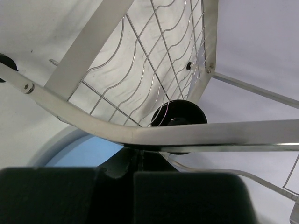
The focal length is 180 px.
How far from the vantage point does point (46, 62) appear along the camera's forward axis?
0.610 feet

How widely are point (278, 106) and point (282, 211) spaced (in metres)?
0.459

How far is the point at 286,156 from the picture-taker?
0.596m

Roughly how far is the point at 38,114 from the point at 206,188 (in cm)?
21.8

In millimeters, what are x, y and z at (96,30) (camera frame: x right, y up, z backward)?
(-37, 57, -126)

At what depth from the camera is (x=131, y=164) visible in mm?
83

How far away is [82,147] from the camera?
0.283 m

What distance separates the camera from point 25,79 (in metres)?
0.121

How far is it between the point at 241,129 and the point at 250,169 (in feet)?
2.458

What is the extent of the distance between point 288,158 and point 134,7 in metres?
0.660

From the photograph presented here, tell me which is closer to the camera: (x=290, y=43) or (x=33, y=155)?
(x=33, y=155)

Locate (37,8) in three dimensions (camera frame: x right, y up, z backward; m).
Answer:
(-0.098, 0.093, -0.160)

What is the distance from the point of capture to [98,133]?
0.094 meters

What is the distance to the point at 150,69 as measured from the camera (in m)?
0.359

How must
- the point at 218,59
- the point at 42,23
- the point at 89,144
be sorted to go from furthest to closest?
the point at 218,59 > the point at 89,144 > the point at 42,23

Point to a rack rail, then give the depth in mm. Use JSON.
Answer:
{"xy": [196, 133], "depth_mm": 78}

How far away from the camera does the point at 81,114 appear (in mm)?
101

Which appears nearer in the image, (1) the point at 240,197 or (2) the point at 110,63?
(1) the point at 240,197
